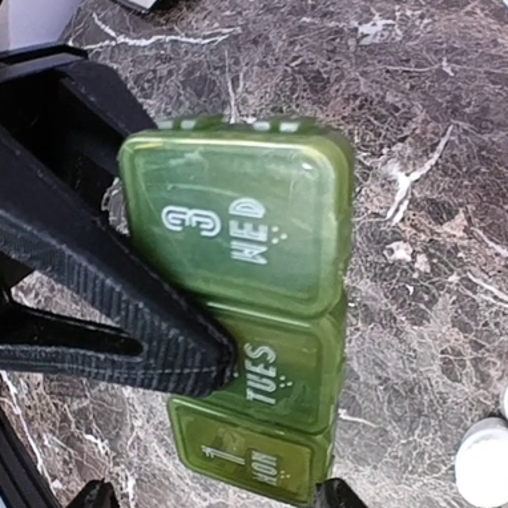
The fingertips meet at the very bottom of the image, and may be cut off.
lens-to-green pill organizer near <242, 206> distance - 7.0 centimeters
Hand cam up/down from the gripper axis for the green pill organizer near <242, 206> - up
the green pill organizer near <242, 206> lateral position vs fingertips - right by 0.4 centimeters
